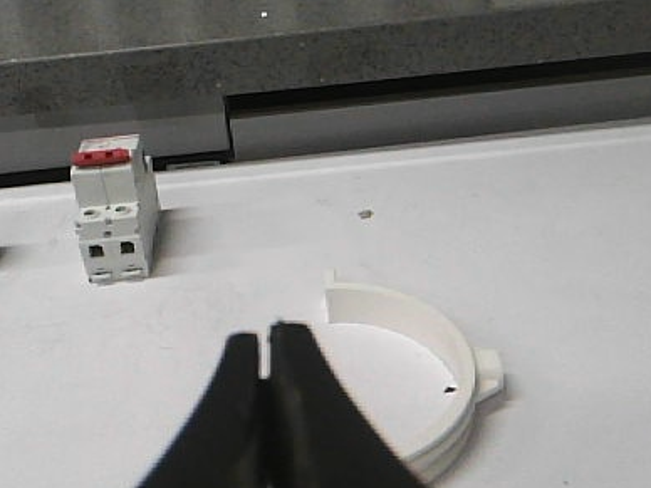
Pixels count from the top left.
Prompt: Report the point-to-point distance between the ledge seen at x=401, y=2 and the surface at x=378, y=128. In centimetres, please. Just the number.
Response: 9.0

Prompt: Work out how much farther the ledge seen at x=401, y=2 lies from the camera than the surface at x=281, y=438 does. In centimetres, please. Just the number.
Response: 48.2

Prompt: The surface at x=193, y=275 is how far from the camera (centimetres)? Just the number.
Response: 47.6

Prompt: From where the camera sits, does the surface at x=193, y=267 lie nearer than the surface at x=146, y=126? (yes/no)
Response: Yes

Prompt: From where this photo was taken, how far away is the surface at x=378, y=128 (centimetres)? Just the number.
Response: 59.1

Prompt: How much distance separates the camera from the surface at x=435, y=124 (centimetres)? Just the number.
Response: 59.4

